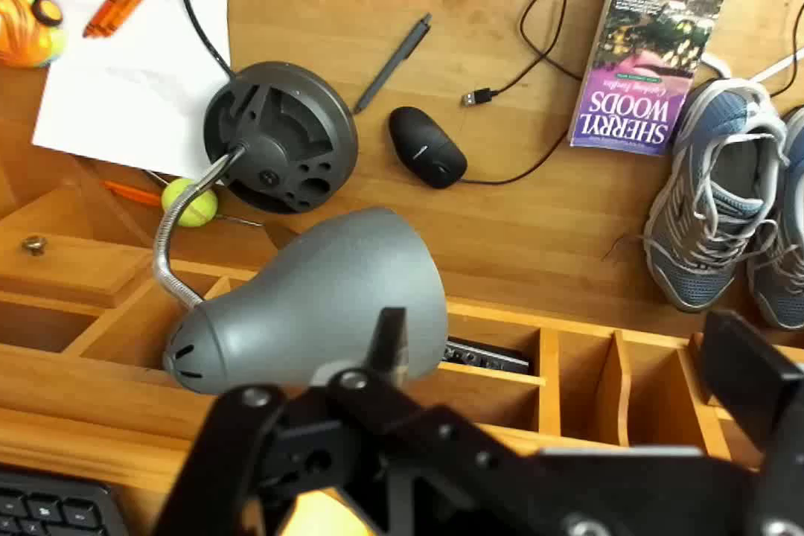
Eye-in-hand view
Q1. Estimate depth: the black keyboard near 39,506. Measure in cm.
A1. The camera is 34.0 cm from the black keyboard near 39,506.

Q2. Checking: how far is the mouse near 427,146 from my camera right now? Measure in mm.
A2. 617 mm.

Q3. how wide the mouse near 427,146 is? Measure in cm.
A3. Looks like 6.0 cm.

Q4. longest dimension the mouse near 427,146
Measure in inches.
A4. About 4.2 in.

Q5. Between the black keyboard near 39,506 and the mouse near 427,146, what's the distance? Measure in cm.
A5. Somewhere around 46.1 cm.

